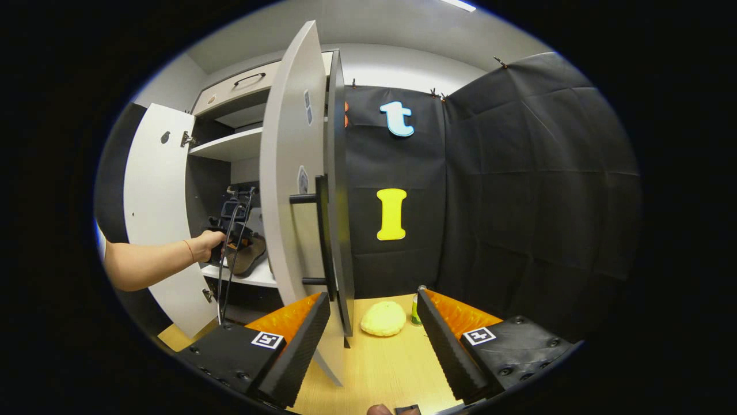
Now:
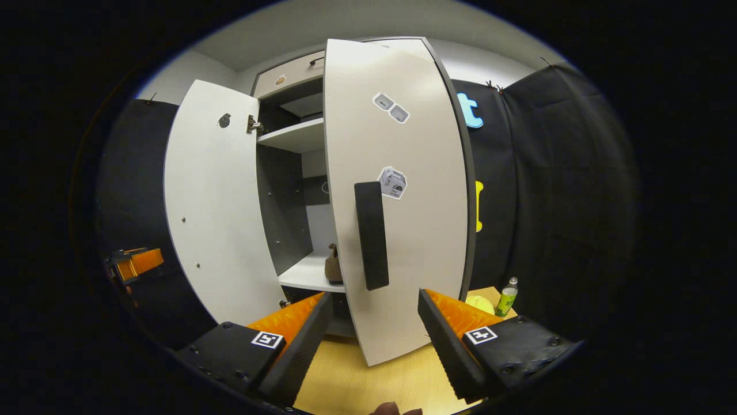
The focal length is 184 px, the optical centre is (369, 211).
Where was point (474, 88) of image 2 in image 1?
[414, 96]
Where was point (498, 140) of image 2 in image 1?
[429, 149]
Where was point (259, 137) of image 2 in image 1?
[191, 149]
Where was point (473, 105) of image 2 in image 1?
[407, 113]
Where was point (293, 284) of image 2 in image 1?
[211, 274]
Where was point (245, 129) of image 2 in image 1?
[180, 143]
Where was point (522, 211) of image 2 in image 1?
[451, 219]
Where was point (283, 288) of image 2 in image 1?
[205, 278]
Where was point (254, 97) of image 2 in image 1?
[192, 114]
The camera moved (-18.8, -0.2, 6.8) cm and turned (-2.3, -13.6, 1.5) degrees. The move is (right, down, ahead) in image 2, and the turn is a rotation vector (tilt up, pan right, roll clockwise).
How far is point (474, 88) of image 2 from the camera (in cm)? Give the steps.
In image 1: (414, 96)
Lens distortion: too large to triangulate
Depth by eye ≈ 81.5 cm
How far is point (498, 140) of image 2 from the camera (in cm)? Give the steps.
In image 1: (429, 149)
Lens distortion: too large to triangulate
Depth by eye ≈ 84.7 cm
